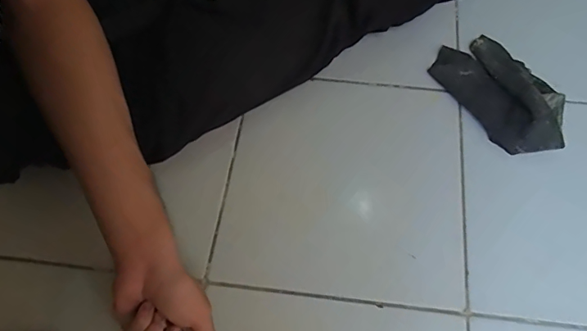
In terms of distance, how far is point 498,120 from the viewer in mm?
600

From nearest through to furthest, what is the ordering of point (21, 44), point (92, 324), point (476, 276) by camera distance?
point (21, 44)
point (476, 276)
point (92, 324)

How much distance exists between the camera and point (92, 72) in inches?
16.05

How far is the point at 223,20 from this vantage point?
600 mm

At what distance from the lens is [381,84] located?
65.9cm

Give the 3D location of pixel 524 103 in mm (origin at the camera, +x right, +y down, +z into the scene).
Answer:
(297, -80, 580)

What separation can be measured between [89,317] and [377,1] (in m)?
0.56

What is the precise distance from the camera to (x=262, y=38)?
61.9 centimetres

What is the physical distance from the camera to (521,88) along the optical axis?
0.60m

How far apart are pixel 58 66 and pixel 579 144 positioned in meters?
0.61

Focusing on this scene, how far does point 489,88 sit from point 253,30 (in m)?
0.33

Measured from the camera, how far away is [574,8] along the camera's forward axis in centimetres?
81.6

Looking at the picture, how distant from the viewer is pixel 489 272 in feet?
1.79

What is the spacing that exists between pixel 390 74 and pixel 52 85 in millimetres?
443

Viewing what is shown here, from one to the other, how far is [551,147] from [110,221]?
0.52 m

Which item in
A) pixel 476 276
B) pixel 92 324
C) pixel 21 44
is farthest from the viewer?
pixel 92 324

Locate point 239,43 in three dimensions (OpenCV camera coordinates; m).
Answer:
(-0.071, -0.161, 0.609)

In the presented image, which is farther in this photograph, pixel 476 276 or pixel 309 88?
pixel 309 88

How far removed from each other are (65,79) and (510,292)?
1.666 ft

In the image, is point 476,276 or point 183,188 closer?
point 476,276

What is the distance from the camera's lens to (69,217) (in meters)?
0.63

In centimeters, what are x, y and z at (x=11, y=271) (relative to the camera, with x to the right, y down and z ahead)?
(-34.5, 12.9, 59.9)

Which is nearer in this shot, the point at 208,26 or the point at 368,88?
the point at 208,26
